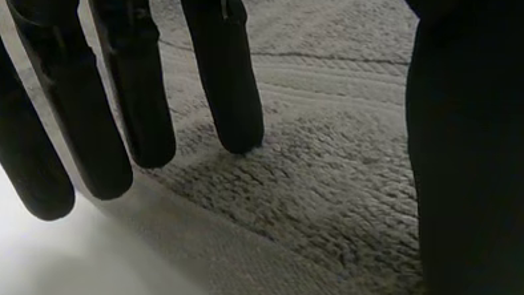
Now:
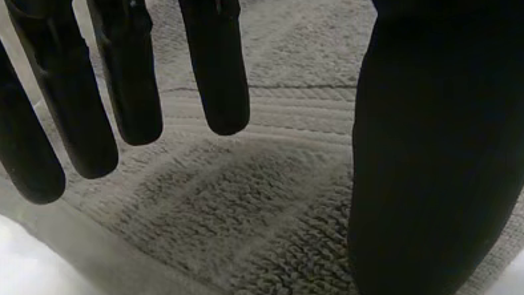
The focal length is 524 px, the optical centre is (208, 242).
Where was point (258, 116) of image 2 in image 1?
[308, 82]
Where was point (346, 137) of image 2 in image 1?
[402, 109]
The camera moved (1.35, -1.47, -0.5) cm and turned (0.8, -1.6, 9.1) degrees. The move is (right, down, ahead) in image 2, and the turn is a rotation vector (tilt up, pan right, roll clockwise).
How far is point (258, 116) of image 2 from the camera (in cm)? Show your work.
In image 1: (308, 82)
Lens distortion: small
With the camera's turn undone = (308, 82) rotated by (-0.8, 1.6, -9.1) degrees = (297, 74)
Disparity in y = 74 − 116 = -42 px
Pixels from centre = 74 − 242 = -168 px
Depth = (focal length × move down − pixels from centre × move ahead) ÷ disparity = (524 × (-1.47) − (-168) × (-0.5)) ÷ (-42) = (-770.28 − 84) ÷ (-42) = -854.28 ÷ (-42) = 20.3 cm
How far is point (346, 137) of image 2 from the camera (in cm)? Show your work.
In image 1: (402, 109)
Lens distortion: small
With the camera's turn undone = (402, 109) rotated by (-0.8, 1.6, -9.1) degrees = (395, 85)
Disparity in y = 85 − 137 = -52 px
Pixels from centre = 85 − 242 = -157 px
Depth = (focal length × move down − pixels from centre × move ahead) ÷ disparity = (524 × (-1.47) − (-157) × (-0.5)) ÷ (-52) = (-770.28 − 78.5) ÷ (-52) = -848.78 ÷ (-52) = 16.3 cm
